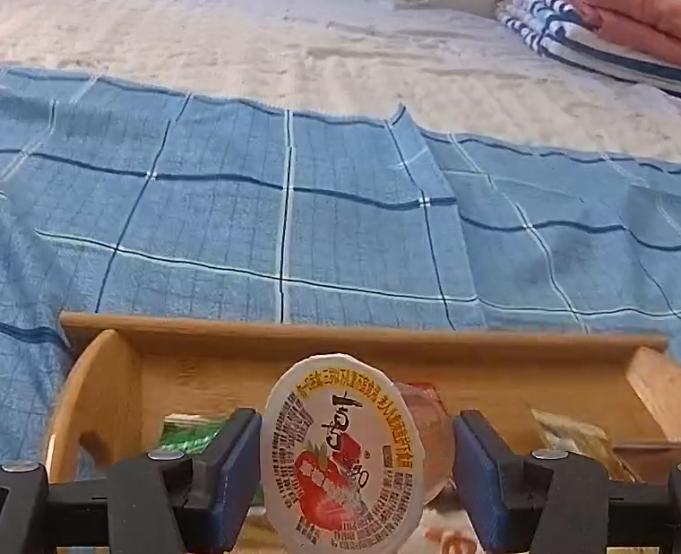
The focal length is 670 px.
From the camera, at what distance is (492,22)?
146.0cm

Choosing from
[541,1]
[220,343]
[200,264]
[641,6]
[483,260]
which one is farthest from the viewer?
[541,1]

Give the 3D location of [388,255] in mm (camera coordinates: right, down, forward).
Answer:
(34, -15, 477)

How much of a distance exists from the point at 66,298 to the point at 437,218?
0.282m

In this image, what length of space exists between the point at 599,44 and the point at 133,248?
3.586 feet

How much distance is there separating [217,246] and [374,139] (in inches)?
10.93

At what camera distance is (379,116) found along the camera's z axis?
29.33 inches

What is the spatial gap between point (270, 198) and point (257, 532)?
0.312 m

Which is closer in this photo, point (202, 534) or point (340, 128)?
point (202, 534)

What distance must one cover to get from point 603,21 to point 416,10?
0.425 meters

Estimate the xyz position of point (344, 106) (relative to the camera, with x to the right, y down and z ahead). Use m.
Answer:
(0.004, -0.197, 0.758)

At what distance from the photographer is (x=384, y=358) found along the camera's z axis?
36.5 centimetres

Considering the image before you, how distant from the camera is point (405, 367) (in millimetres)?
368

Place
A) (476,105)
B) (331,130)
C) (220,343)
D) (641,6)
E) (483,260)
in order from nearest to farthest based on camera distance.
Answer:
1. (220,343)
2. (483,260)
3. (331,130)
4. (476,105)
5. (641,6)

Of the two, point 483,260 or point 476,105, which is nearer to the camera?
point 483,260

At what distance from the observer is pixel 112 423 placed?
276 mm

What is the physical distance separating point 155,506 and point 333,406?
0.199ft

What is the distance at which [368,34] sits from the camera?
109.1cm

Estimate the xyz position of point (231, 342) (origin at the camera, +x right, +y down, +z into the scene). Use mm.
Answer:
(-56, 34, 342)

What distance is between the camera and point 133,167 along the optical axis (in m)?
0.512

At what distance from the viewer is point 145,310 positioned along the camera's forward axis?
373 millimetres

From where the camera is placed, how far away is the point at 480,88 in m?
0.952
